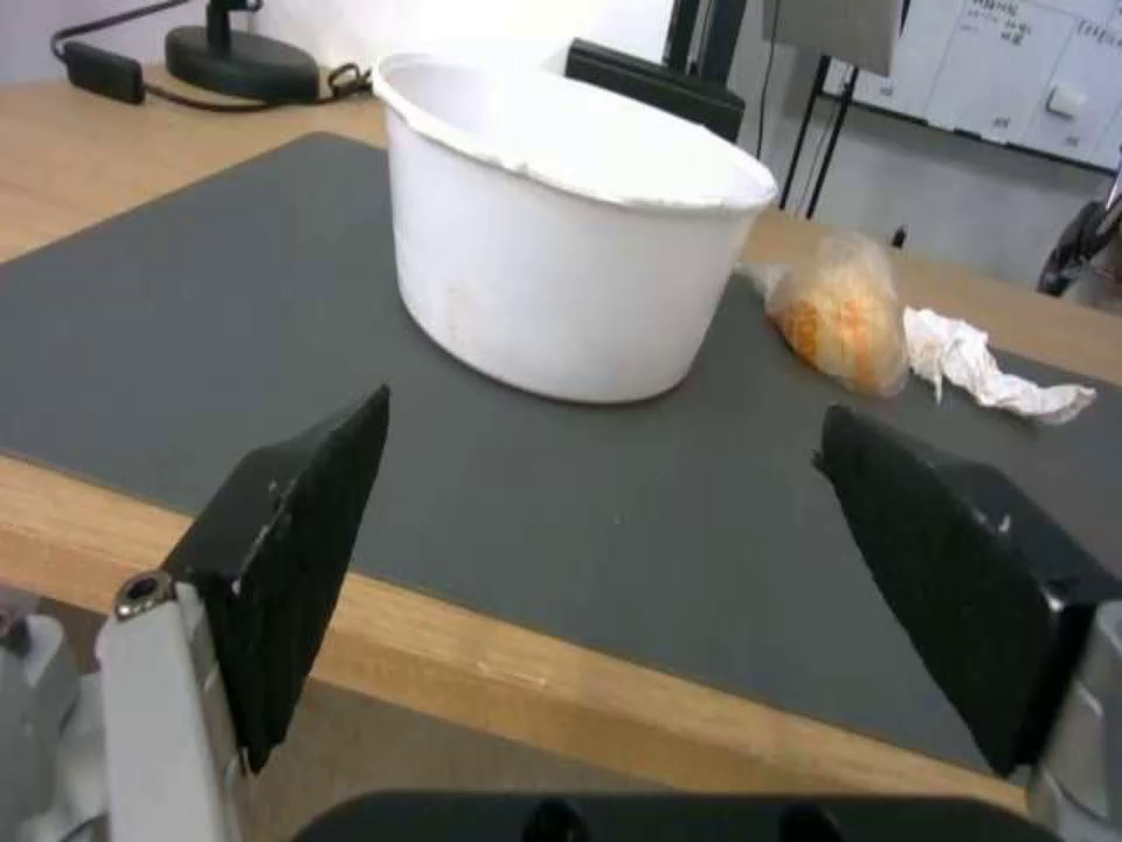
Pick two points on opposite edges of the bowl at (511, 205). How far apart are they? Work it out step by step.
Real span: about 17.4 cm
Endpoints: (387, 145), (717, 305)
Apparent span = sqrt((717 - 387)^2 + (305 - 145)^2) = 367 px
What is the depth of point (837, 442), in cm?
11.9
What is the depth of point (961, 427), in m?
0.377
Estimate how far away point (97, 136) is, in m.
0.408
